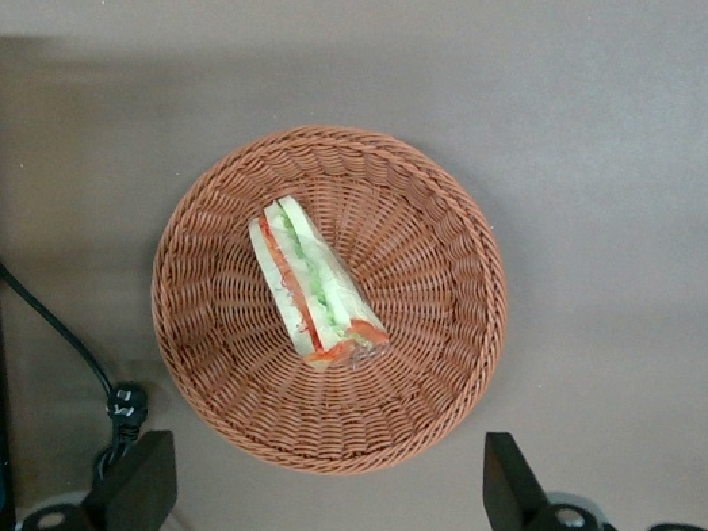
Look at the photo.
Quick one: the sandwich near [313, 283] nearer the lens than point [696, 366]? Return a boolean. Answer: true
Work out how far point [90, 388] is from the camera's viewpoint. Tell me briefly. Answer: Maybe 52.1 cm.
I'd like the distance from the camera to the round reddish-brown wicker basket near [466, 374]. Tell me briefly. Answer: Roughly 43.5 cm from the viewpoint.
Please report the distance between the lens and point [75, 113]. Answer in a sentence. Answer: Its depth is about 47.6 cm.
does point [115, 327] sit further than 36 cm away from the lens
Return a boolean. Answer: true
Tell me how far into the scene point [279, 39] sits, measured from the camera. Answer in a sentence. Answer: Point [279, 39] sits about 45.0 cm away.
